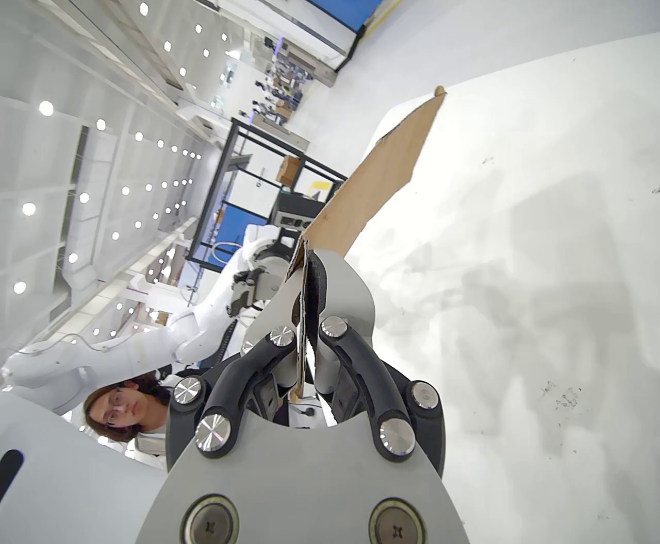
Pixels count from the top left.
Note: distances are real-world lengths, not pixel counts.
The estimated distance from the spot at (58, 111) to the spot at (291, 164) is 3.51 m.
Looking at the spot at (256, 298) and the spot at (58, 111), the one further back is the spot at (58, 111).
From where the picture was taken, the spot at (341, 300) is about 0.10 m away.
The camera is separated from the spot at (230, 412) by 0.06 m.
Between the spot at (256, 298) and the spot at (155, 153), the distance is 5.83 m.
Looking through the camera, the spot at (291, 164) is about 1.40 m away.
